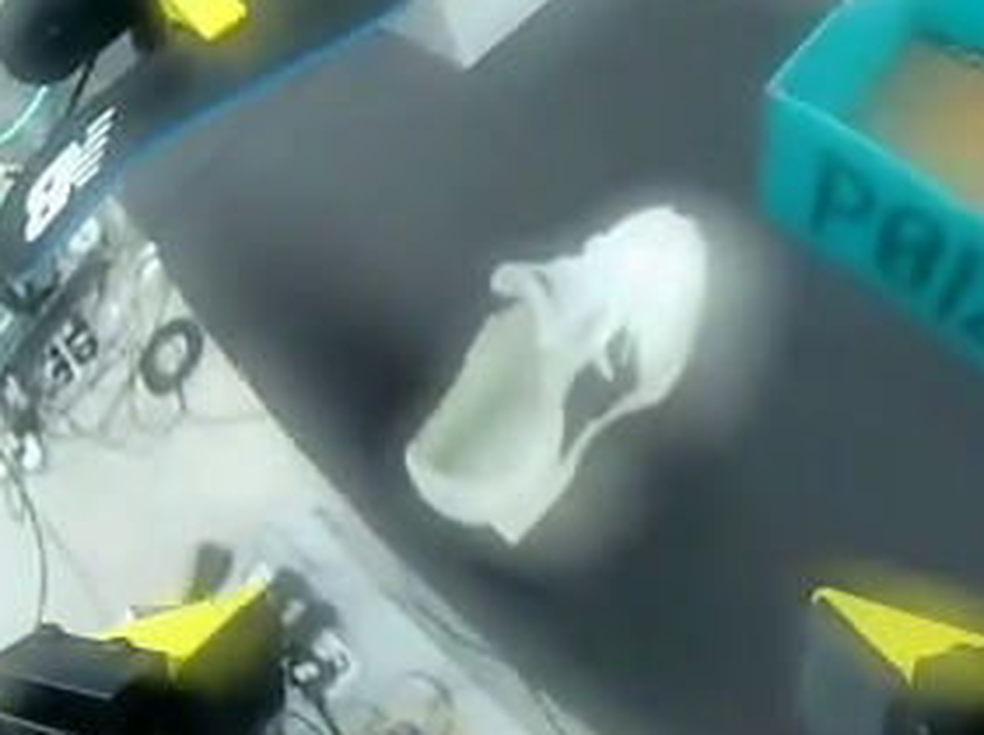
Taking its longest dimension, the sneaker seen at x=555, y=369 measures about twenty-seven centimetres.
